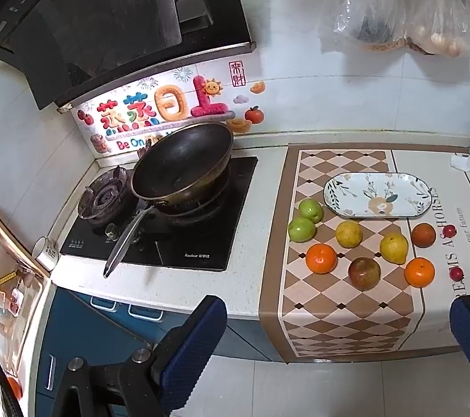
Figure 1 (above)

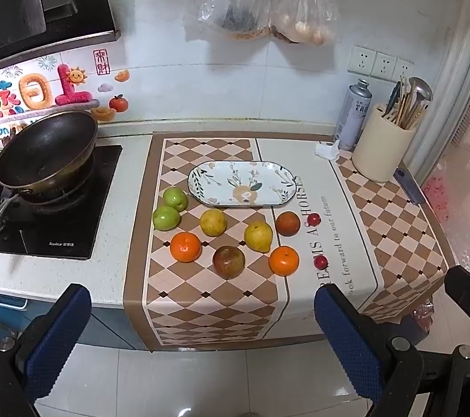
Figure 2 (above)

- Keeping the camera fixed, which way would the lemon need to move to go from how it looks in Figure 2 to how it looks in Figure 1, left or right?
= right
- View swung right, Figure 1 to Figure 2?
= yes
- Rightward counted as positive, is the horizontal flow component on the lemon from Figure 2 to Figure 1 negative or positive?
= positive
